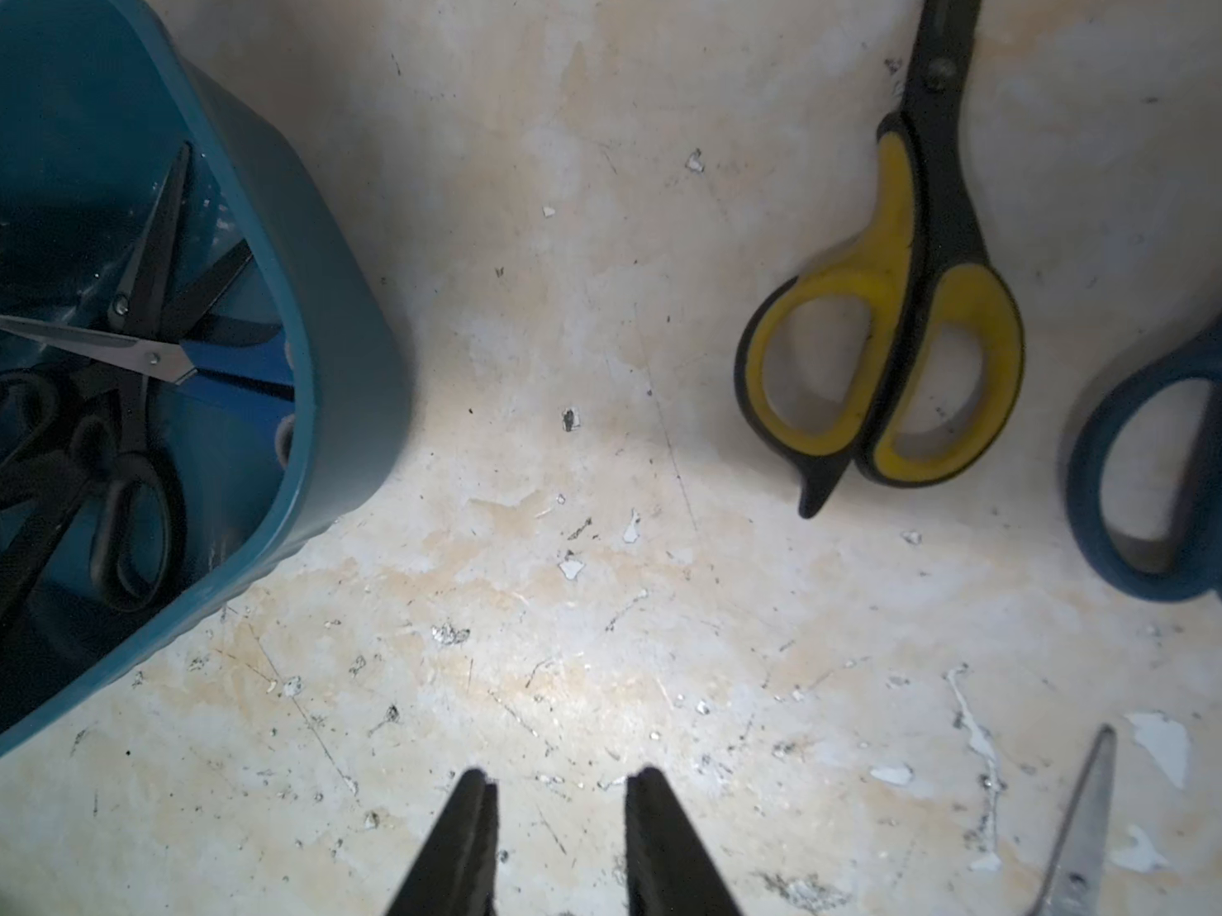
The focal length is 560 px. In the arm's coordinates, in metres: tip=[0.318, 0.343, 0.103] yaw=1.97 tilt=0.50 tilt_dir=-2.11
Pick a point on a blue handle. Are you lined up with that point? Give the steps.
Blue handle: pixel (257, 362)
Where the gripper would land: (625, 631)
Error right in the image ≈ -0.129 m
Error up in the image ≈ 0.084 m
Image right, in the arm's axes = (cos(yaw), sin(yaw)) = (cos(1.97), sin(1.97)) = (-0.389, 0.921)
Image up, in the arm's axes = (-sin(yaw), cos(yaw)) = (-0.921, -0.389)
Move = error right × image right + error up × image up = -0.129 × (-0.389, 0.921) + 0.084 × (-0.921, -0.389) = (-0.027, -0.151) m
Goal = tip + move = (0.318, 0.343) + (-0.027, -0.151) = (0.291, 0.192) m
Distance to move = √((-0.027)² + (-0.151)²) = 0.153 m
Lined up (within 0.02 m)? 0.153 ≥ 0.02, so no
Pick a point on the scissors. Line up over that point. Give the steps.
Scissors: pixel (912, 265)
Where the gripper would land: (625, 631)
Error right in the image ≈ 0.072 m
Error up in the image ≈ 0.099 m
Image right, in the arm's axes = (cos(yaw), sin(yaw)) = (cos(1.97), sin(1.97)) = (-0.389, 0.921)
Image up, in the arm's axes = (-sin(yaw), cos(yaw)) = (-0.921, -0.389)
Move = error right × image right + error up × image up = 0.072 × (-0.389, 0.921) + 0.099 × (-0.921, -0.389) = (-0.119, 0.028) m
Goal = tip + move = (0.318, 0.343) + (-0.119, 0.028) = (0.199, 0.371) m
Distance to move = √((-0.119)² + 0.028²) = 0.122 m
Lined up before moving (within 0.02 m)? 0.122 ≥ 0.02, so no
